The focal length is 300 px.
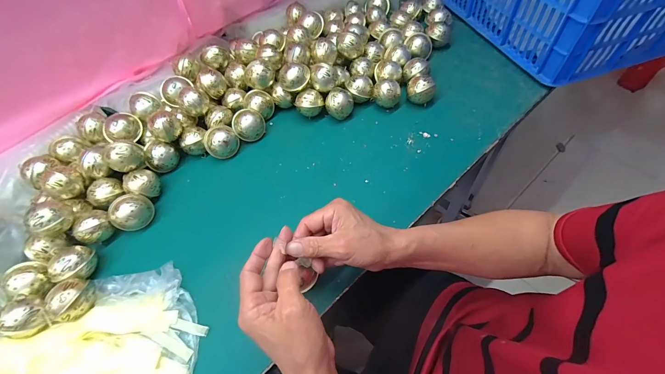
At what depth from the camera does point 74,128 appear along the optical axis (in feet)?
2.103

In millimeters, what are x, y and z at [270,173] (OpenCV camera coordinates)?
(-118, -25, 571)

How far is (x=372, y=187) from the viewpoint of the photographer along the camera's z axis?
529 millimetres

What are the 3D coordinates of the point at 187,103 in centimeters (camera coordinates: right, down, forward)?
(-28.6, -16.5, 59.3)

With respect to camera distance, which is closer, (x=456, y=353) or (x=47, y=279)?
(x=456, y=353)

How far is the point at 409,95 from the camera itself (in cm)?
62.1

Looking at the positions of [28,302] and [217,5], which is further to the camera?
[217,5]

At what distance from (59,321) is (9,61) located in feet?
3.001

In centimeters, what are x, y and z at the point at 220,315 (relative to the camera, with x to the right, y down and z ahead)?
(-16.0, 18.4, 43.2)

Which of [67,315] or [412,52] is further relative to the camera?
[412,52]

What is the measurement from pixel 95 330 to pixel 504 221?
587mm

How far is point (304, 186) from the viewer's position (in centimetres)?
54.8

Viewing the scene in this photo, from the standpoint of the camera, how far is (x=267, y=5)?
80.1 centimetres

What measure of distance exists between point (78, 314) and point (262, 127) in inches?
16.44

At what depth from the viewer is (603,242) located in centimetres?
33.3

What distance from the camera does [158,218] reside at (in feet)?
1.826

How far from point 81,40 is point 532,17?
1180mm

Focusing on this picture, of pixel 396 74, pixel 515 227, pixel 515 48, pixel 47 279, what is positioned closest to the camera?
pixel 515 227

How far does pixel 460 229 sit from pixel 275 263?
242 millimetres

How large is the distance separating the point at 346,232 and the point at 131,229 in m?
0.408

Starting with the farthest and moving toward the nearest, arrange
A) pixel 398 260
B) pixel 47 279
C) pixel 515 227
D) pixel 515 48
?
pixel 515 48
pixel 47 279
pixel 515 227
pixel 398 260

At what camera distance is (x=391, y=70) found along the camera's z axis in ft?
2.119

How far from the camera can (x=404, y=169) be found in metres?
0.548
